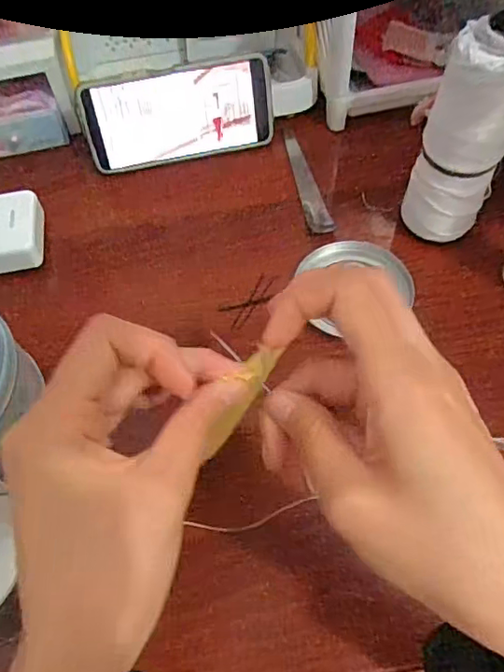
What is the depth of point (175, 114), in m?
0.488
